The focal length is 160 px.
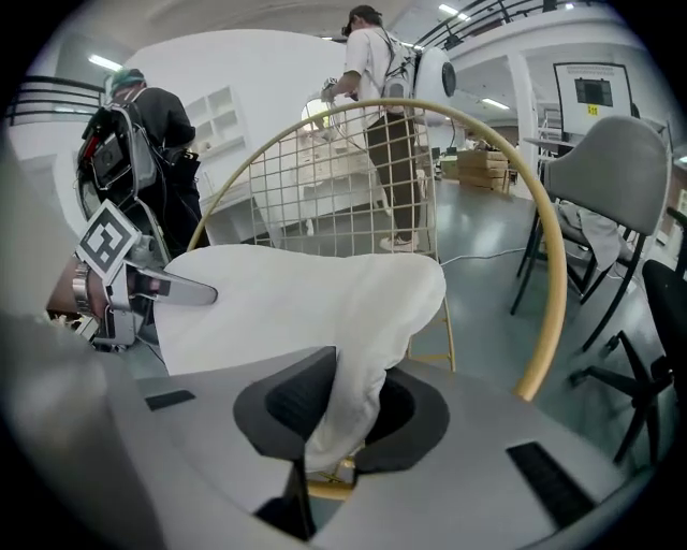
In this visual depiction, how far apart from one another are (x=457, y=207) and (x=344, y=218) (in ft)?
4.720

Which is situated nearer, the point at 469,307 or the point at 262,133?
the point at 469,307

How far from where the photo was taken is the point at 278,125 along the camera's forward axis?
4.457ft

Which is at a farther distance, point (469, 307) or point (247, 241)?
point (247, 241)

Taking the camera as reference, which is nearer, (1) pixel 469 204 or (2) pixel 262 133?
(2) pixel 262 133

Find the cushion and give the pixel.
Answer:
(302,291)

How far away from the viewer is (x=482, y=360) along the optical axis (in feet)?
1.472

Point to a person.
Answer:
(376,66)

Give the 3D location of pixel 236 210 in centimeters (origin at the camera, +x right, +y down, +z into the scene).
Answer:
(-137.6, -77.7, 176.2)

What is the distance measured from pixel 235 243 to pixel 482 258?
2.620 metres

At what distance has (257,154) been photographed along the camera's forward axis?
304 millimetres

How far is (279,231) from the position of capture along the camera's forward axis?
1915 mm

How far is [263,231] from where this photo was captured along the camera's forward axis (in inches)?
77.58

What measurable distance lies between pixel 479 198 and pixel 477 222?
3.803 feet

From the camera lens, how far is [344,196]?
1984mm

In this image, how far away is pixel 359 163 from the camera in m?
1.480

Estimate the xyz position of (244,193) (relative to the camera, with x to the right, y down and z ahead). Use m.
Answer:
(-0.904, -0.692, 1.234)

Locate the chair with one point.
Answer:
[608, 177]

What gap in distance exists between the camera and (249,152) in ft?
4.602

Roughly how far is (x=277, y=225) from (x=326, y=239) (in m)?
0.758
